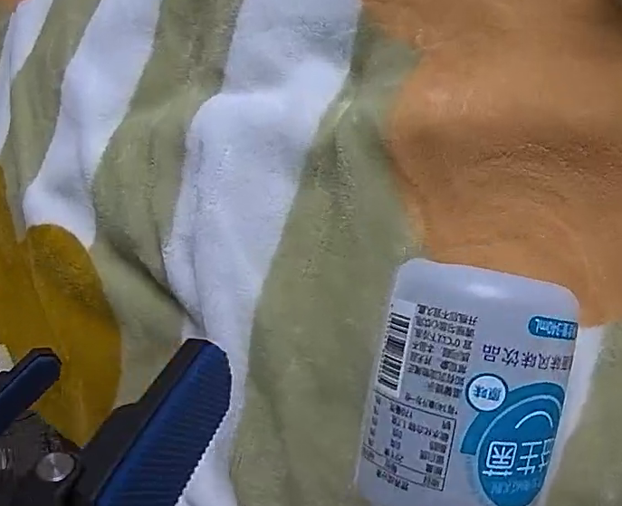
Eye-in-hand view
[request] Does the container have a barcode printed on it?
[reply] Yes, there is a barcode on its label.
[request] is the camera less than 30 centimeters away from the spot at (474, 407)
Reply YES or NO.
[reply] YES
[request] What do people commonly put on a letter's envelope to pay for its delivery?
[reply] A postage stamp
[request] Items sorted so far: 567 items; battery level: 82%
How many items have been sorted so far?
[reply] So far, 567 items have been sorted.
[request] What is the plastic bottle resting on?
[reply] A soft, multicoloured blanket
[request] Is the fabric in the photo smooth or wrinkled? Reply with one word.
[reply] Wrinkled
